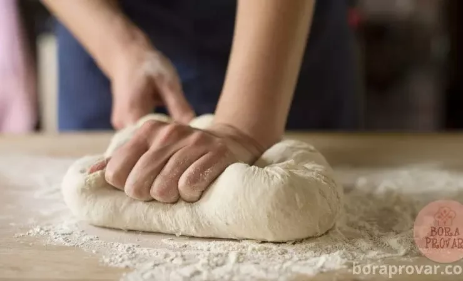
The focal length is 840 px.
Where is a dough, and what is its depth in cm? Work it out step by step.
Location: (227, 202)
Opposite edges: (64, 197), (341, 197)
Span in the image = 341 - 64 = 277 px
True span: about 28.0 cm
Distance = focal length * true span / span in the image = 840 * 28.0 / 277 = 84.9 cm
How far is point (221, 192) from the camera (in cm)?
83.9
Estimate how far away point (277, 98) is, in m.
0.940
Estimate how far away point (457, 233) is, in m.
0.852
